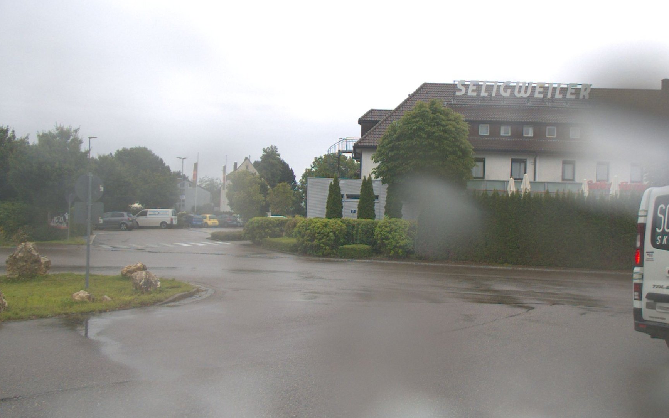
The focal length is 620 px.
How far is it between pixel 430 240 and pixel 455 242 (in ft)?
3.52

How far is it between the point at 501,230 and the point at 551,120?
2532cm

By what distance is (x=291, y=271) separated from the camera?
20184 millimetres

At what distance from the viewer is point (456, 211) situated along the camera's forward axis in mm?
26574

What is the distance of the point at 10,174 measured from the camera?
35.6m

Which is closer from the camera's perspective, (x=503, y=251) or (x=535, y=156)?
(x=503, y=251)

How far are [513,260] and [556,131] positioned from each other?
82.4 ft

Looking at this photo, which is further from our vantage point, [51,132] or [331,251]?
[51,132]

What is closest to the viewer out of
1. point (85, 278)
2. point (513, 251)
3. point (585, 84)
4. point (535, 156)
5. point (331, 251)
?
point (85, 278)

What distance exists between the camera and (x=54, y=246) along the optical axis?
33.0 m

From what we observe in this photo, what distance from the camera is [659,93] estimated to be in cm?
5141

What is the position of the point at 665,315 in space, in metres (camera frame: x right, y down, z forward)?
(3.54, 1.08, 6.54)

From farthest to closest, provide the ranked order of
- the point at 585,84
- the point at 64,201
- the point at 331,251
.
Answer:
the point at 585,84 > the point at 64,201 > the point at 331,251

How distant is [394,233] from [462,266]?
3.55 metres

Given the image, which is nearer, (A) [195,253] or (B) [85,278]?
(B) [85,278]

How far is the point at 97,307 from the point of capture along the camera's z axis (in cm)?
1027

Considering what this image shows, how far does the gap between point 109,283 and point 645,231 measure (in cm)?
1258

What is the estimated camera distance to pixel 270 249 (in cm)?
3195

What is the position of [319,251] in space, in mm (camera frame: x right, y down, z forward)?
(-681, 1859, 28766)

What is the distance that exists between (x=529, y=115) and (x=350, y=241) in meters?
24.1

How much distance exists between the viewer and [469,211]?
26350 millimetres

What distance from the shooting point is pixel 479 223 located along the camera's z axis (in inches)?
1029

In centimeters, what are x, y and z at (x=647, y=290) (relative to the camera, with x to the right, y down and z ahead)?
(349, 86, 684)
